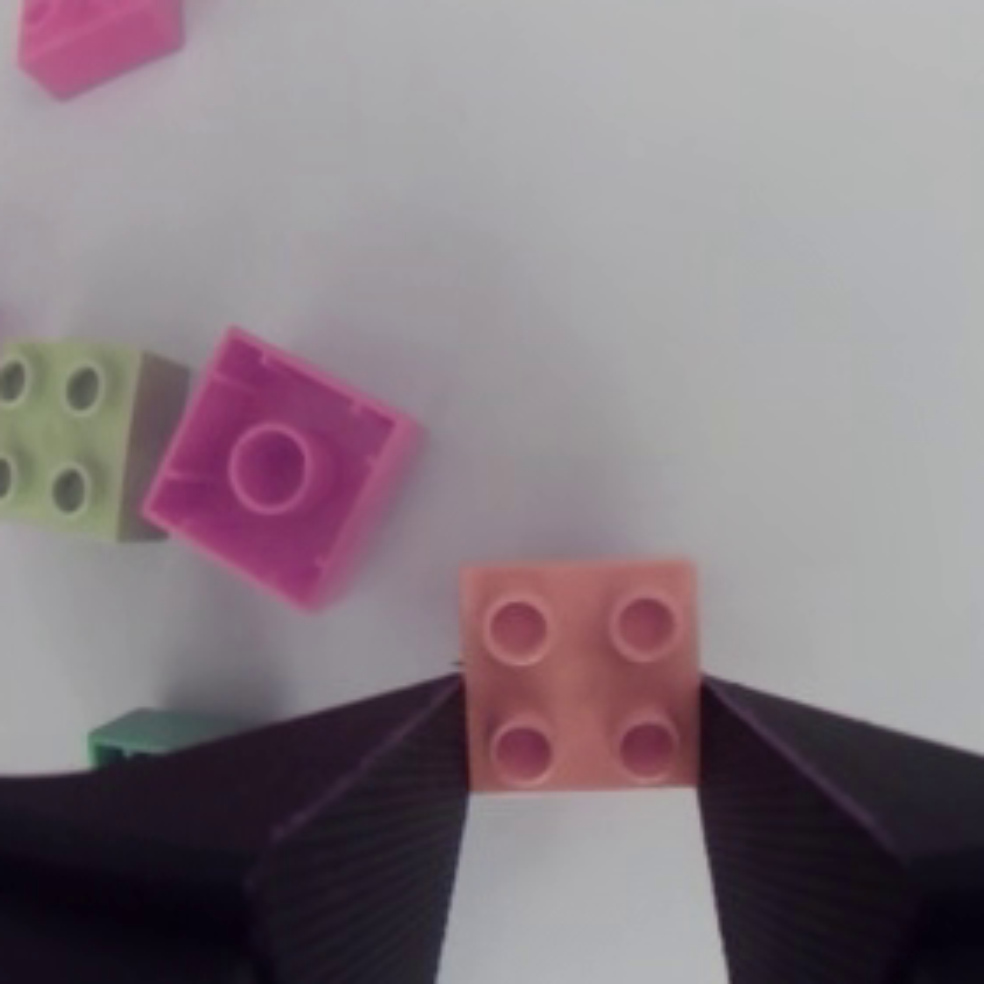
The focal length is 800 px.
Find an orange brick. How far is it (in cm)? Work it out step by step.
Position in the image: (583, 674)
Edge pixels: (464, 678), (702, 672)
Size in pixels = √((702 − 464)² + (678 − 672)²) = 238 px
Actual size ≈ 3.0 cm
Depth = focal length × actual size ÷ size in pixels = 800 × 3.0 ÷ 238 = 10.1 cm
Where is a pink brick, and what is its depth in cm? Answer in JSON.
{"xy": [281, 467], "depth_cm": 11.3}
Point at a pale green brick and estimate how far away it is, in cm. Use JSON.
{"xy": [82, 439], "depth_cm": 10.8}
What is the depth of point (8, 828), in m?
0.04
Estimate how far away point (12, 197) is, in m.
0.13
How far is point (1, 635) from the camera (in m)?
0.12
